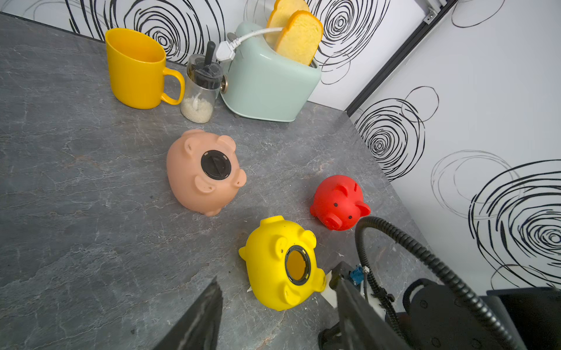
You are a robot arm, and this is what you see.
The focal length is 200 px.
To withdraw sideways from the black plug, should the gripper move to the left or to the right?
right

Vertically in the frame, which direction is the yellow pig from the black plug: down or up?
down

